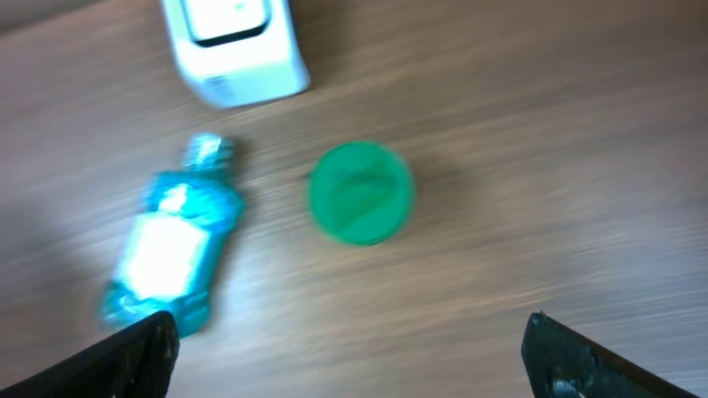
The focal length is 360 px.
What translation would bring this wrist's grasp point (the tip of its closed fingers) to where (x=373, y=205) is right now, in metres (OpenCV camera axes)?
(0.014, -0.030, 0.125)

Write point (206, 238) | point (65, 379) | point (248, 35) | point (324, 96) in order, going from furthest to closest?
point (324, 96)
point (206, 238)
point (248, 35)
point (65, 379)

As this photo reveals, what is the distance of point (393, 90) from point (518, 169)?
0.124m

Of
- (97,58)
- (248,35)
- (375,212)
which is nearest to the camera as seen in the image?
(375,212)

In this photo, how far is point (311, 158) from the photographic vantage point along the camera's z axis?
31.7 cm

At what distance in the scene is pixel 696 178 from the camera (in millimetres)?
272

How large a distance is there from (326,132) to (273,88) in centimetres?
5.9

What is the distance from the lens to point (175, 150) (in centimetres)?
33.6

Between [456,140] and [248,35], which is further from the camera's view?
[456,140]

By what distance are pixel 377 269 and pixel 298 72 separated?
174 millimetres

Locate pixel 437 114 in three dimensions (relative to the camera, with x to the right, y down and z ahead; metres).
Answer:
(0.074, -0.071, 0.306)

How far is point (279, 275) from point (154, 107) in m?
0.205

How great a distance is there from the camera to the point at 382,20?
1.067 feet

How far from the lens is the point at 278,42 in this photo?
268mm

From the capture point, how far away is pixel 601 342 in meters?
0.266

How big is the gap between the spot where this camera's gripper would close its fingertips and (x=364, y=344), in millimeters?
212

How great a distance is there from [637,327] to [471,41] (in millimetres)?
261

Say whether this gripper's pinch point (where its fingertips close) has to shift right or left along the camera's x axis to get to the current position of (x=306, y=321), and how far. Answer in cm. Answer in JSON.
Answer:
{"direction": "left", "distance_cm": 3.6}

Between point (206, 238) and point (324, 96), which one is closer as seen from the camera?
point (206, 238)

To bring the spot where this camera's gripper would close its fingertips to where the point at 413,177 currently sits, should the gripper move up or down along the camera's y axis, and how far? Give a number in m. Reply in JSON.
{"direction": "up", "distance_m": 0.052}

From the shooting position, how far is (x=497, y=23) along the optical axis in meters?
0.310

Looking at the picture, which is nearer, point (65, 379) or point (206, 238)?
point (65, 379)

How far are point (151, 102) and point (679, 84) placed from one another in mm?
461

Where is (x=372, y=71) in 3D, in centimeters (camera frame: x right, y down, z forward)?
(1.9, -11.3, 32.0)

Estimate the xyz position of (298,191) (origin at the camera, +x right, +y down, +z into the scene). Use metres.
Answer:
(-0.046, -0.005, 0.314)

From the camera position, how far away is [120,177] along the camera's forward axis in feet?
1.118

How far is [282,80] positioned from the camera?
11.73 inches
